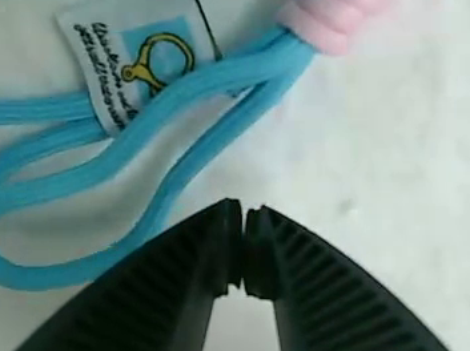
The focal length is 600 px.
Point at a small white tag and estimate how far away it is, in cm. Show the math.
Position in the image: (136, 39)
Edge pixels: (85, 74), (207, 23)
Size in pixels = √((207 - 85)² + (74 - 23)²) = 132 px
Real size ≈ 3.0 cm
Distance = focal length · real size / size in pixels = 600 · 3.0 / 132 = 13.6 cm
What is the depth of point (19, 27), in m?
0.130
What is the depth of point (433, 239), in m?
0.150
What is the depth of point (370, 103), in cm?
13.5
